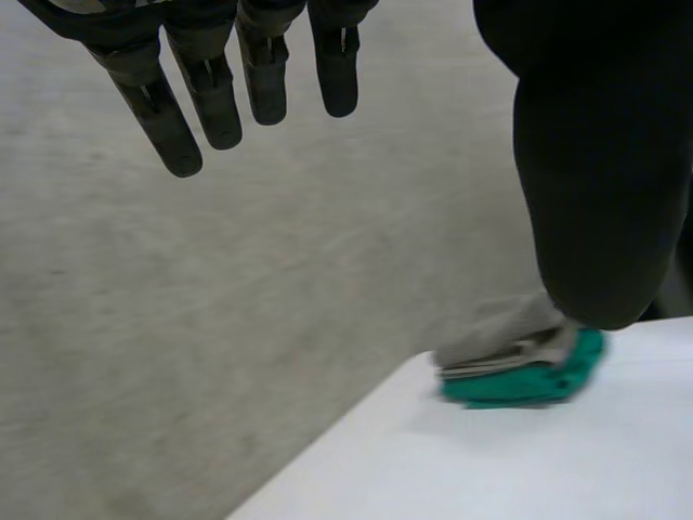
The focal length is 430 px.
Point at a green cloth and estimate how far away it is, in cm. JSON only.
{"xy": [537, 384], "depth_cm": 52.4}
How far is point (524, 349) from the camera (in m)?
0.550
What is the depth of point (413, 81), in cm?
125.6
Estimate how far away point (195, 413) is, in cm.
64.1
